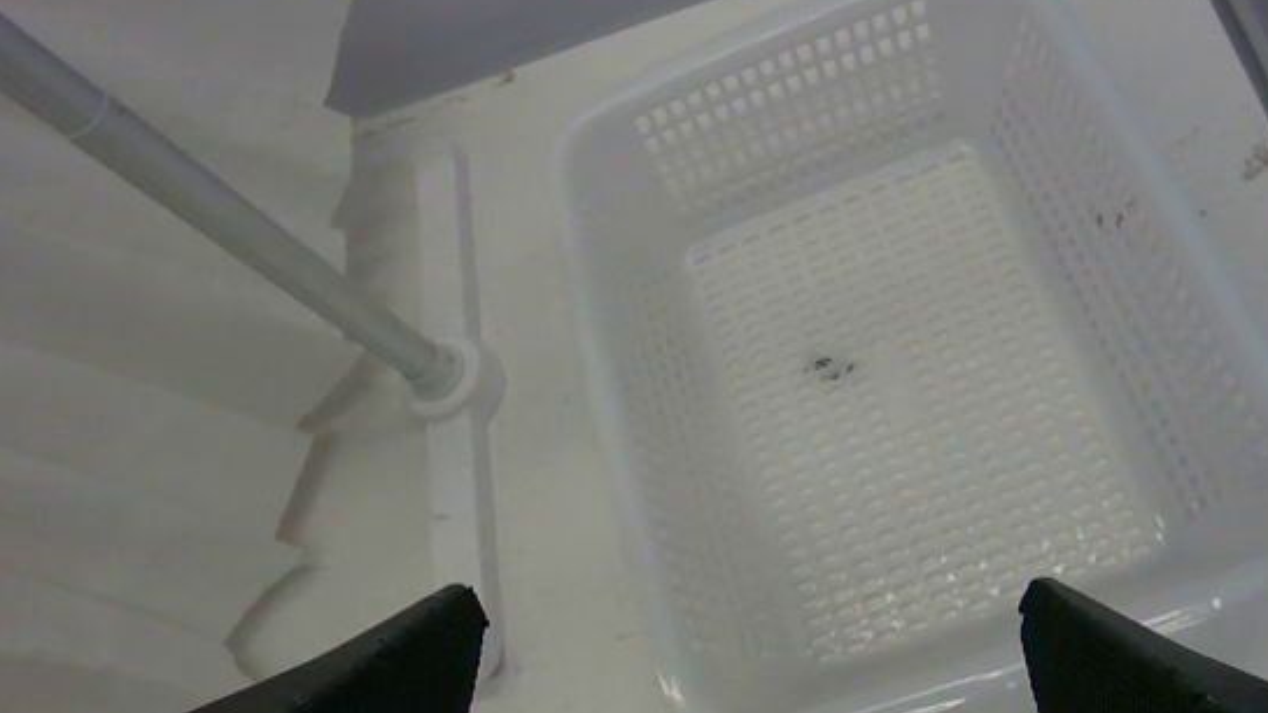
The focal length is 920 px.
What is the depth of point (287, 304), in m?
0.507
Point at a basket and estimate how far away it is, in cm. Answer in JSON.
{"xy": [924, 357], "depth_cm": 48.9}
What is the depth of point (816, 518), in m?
0.473
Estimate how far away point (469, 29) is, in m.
0.657
